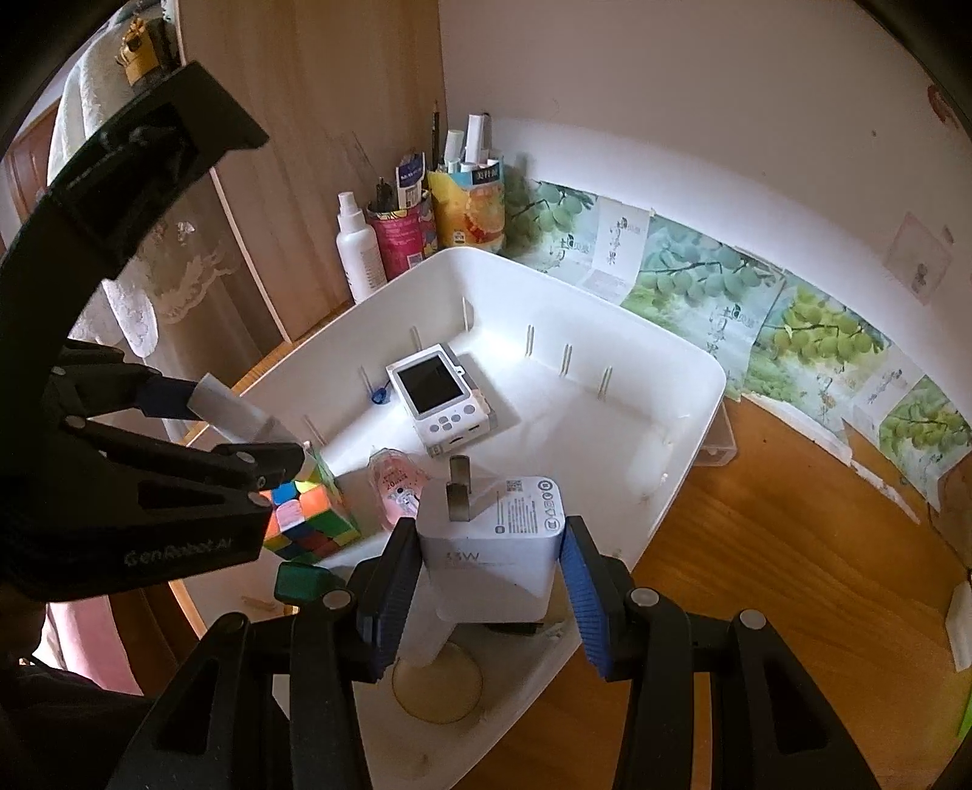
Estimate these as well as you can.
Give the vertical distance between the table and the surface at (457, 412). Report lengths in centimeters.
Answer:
2.3
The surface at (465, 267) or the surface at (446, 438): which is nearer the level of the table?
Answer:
surface at (446, 438)
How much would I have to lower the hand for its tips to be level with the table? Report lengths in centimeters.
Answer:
10.8
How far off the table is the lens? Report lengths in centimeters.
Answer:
23.6
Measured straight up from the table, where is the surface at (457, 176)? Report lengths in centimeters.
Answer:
11.8
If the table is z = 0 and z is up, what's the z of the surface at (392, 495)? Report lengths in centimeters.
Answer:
1.6
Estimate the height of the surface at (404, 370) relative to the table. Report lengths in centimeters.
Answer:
2.4
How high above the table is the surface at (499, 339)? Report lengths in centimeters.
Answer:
0.0
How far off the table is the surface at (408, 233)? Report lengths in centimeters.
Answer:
6.7
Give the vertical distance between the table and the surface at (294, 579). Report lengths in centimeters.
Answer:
3.8
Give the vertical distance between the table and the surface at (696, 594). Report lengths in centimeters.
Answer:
0.0
